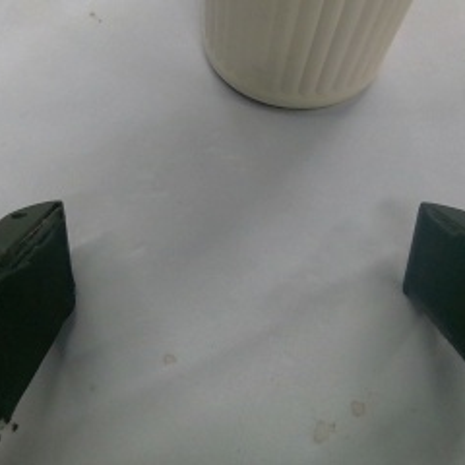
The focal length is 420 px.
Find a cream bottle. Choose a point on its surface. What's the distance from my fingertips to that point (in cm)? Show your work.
Where the fingertips would meet: at (250, 240), depth: about 11.2 cm
Cream bottle: at (307, 49), depth: about 10.7 cm
Forward = object depth - fingertip depth = 10.7 - 11.2 = -0.5 cm
Right of the fingertips: about 1.4 cm
Down from the fingertips: about -4.9 cm
Total distance = sqrt(forward^2 + right^2 + down^2) = sqrt((-0.5)^2 + 1.4^2 + (-4.9)^2) = 5.1 cm
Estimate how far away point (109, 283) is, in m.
0.103
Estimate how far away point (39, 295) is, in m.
0.077
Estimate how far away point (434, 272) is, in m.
0.081
